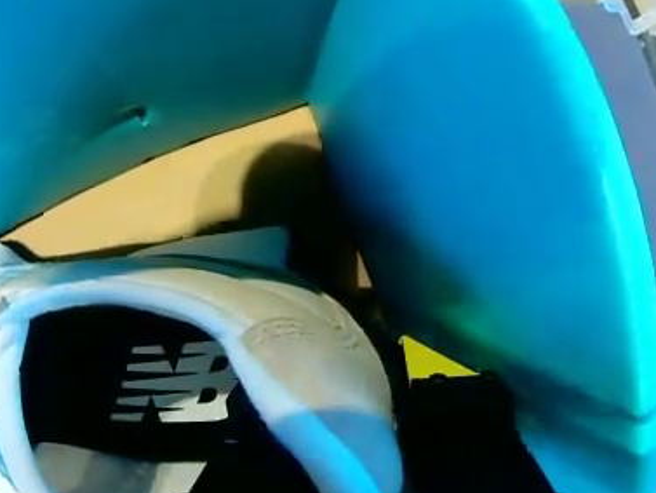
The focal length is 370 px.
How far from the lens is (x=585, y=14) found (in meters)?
0.200

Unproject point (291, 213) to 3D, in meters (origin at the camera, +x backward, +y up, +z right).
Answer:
(-0.164, 0.015, -0.017)

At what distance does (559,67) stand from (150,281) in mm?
90

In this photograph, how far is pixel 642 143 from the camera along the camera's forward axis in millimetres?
208

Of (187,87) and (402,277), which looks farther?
(402,277)

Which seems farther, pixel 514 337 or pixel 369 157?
pixel 369 157

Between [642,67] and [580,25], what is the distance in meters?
0.091

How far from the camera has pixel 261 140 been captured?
0.526 ft

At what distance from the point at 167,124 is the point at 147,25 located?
0.062m

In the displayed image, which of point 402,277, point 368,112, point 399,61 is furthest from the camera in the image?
point 402,277

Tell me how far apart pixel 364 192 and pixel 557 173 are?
8.8 centimetres

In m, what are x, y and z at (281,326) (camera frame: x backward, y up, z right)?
(-0.078, -0.017, -0.010)

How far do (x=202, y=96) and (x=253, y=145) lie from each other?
0.048m

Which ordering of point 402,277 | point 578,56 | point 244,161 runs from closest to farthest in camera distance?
point 578,56 → point 402,277 → point 244,161

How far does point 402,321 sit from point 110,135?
135 mm

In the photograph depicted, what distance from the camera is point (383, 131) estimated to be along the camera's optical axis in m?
0.090

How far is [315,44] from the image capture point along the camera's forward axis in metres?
0.104

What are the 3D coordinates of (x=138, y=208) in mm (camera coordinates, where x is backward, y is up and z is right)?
(-153, 15, -88)

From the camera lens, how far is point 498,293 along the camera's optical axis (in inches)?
2.72

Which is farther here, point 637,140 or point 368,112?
point 637,140

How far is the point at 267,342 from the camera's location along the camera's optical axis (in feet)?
0.240

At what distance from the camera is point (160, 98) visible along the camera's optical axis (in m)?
0.101

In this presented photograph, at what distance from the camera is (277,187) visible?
163 millimetres
